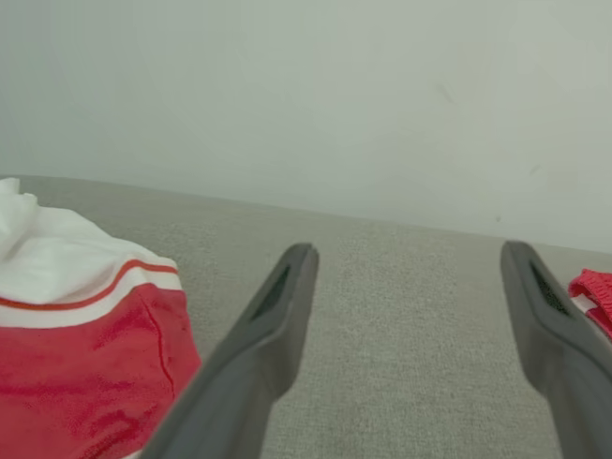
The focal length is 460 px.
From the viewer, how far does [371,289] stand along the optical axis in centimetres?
31.5

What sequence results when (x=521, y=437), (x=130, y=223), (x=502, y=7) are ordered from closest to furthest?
(x=521, y=437) < (x=130, y=223) < (x=502, y=7)

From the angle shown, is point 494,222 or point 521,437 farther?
point 494,222

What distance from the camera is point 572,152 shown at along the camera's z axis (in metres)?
0.625

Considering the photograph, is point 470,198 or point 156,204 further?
point 470,198

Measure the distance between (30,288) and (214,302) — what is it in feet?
0.325

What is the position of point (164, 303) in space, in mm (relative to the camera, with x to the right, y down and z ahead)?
(-56, 30, 201)

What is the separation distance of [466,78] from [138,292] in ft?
1.787

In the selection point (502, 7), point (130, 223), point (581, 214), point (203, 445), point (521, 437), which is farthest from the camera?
point (581, 214)

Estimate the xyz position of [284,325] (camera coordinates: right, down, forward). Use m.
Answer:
(-0.003, 0.017, 0.084)

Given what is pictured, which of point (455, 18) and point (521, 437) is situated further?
point (455, 18)

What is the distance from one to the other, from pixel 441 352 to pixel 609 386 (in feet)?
0.698

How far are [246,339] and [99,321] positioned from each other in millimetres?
146

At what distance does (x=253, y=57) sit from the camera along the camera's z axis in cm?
61.8

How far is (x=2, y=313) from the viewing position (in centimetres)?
21.0

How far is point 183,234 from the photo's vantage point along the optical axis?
0.367 meters

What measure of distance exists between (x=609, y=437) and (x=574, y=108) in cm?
67.3

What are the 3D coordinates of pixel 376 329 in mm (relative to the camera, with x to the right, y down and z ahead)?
(43, 61, 279)

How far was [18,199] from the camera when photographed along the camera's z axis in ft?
0.829

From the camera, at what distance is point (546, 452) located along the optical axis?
0.209 m

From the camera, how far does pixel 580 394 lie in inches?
2.43

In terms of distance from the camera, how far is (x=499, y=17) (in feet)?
1.832

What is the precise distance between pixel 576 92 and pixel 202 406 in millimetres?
687
